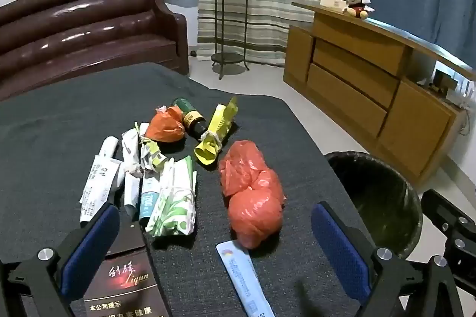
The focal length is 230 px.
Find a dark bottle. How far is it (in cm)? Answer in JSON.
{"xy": [195, 123], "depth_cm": 27.6}
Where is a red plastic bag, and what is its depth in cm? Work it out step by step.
Pixel: (254, 210)
Edges: (232, 228), (279, 201)
Size in the image = √((279 − 232)² + (228 − 201)²) = 54 px
Real size ≈ 3.9 cm
Distance = focal length × real size ÷ size in the image = 230 × 3.9 ÷ 54 = 16.6 cm
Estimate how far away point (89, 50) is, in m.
1.59
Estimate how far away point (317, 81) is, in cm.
143.1
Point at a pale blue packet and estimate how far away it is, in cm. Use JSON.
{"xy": [235, 256], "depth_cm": 16.0}
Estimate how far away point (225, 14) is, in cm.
189.4
